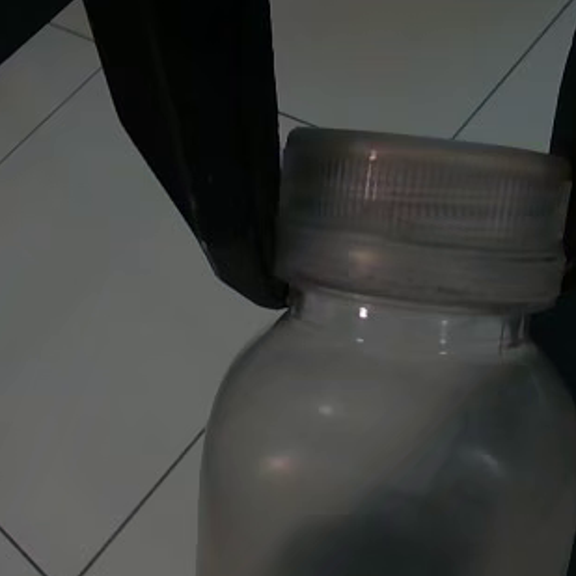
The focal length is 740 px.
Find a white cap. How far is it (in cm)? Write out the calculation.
Location: (399, 217)
Opposite edges: (282, 205), (562, 236)
Size in the image = √((562 − 282)² + (236 − 205)²) = 282 px
True size ≈ 3.1 cm
Depth = focal length × true size / size in the image = 740 × 3.1 / 282 = 8.1 cm
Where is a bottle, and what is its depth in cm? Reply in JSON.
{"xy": [425, 394], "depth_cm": 8.6}
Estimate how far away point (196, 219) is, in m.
0.076
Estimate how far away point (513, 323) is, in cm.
8.6
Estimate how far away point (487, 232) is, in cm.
7.8
